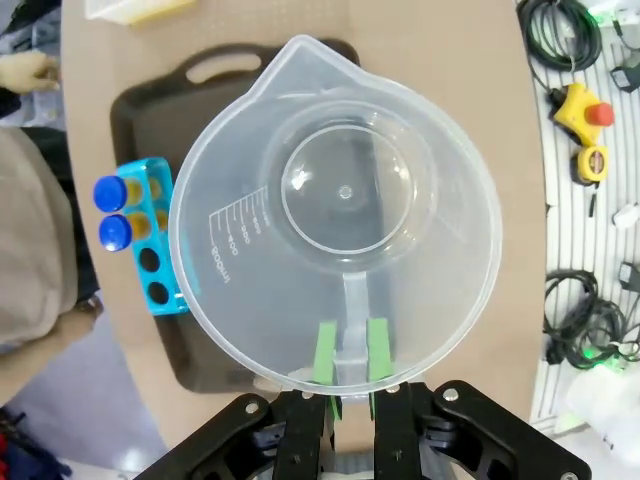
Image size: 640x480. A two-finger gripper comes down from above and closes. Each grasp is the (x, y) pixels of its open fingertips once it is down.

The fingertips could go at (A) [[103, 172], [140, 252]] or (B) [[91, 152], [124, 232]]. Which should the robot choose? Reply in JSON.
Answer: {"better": "A", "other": "finger_hits_object"}

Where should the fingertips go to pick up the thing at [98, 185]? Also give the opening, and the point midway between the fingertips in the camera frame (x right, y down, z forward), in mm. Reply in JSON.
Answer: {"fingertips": [[117, 169], [129, 249]], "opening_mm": 80, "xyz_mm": [-194, -35, 316]}

